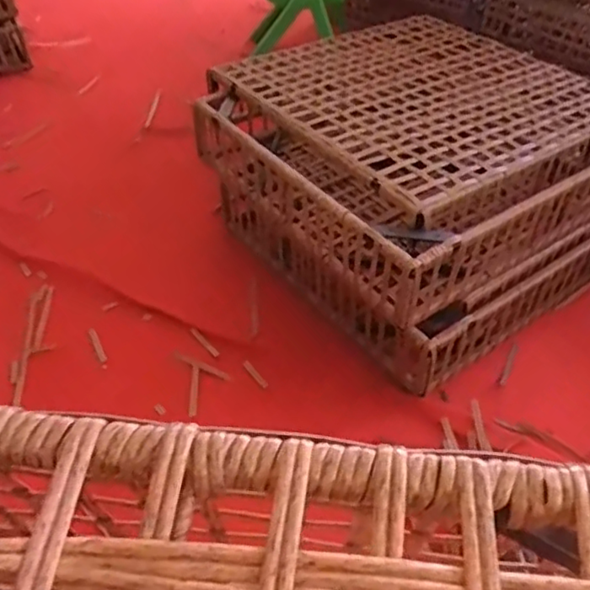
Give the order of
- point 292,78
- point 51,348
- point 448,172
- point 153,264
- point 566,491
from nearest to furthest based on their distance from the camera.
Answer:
point 566,491 < point 448,172 < point 51,348 < point 292,78 < point 153,264

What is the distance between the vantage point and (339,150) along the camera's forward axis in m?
1.01

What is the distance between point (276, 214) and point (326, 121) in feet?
0.61

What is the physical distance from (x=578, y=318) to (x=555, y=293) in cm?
9.8

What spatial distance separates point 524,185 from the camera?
3.366 feet

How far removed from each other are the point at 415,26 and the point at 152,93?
0.76m

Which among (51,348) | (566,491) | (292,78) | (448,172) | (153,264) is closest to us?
(566,491)

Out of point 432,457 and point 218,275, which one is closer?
point 432,457

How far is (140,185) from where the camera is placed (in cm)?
155.4

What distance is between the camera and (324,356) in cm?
109.8

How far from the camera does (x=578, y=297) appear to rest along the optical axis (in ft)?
4.07

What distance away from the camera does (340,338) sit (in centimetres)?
109.9

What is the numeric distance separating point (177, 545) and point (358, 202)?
1025mm

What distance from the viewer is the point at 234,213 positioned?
1.34 m

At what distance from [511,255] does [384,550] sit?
0.89 metres

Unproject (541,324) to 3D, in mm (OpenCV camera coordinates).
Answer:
(479, 58, 1173)

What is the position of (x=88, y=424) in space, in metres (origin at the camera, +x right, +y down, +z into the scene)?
(-0.085, 0.053, 0.256)

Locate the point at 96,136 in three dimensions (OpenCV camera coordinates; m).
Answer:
(-0.490, -0.393, 1.543)

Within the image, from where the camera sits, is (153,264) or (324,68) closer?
(324,68)

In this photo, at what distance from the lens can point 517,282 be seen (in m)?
1.06

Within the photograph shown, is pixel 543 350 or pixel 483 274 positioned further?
pixel 543 350

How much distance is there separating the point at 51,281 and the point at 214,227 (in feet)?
1.64

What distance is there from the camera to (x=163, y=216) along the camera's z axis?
5.093 feet
